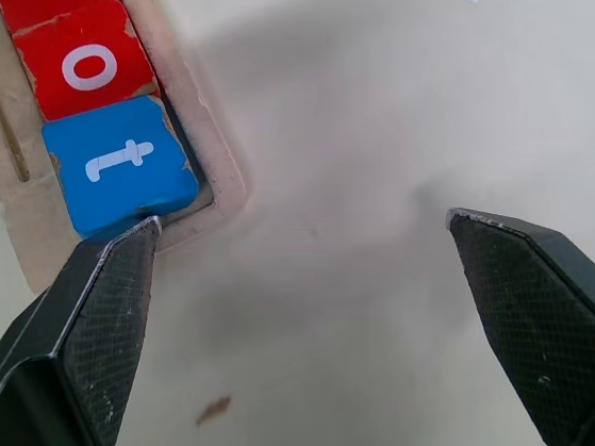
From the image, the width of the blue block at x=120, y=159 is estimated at 3.1 centimetres.
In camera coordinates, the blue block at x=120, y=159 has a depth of 10.5 centimetres.
